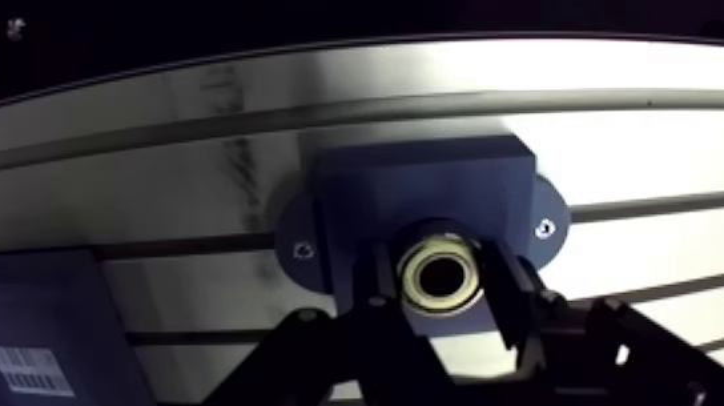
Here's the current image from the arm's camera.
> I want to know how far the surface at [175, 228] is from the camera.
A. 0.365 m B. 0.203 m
B. 0.203 m
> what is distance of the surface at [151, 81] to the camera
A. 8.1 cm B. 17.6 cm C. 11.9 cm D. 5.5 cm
B. 17.6 cm
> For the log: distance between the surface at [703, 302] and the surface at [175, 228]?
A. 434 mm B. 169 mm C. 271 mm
C. 271 mm
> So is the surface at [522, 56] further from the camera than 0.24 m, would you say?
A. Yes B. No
B. No
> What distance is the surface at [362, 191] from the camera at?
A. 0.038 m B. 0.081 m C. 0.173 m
C. 0.173 m
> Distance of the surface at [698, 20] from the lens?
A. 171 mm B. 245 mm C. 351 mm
A. 171 mm
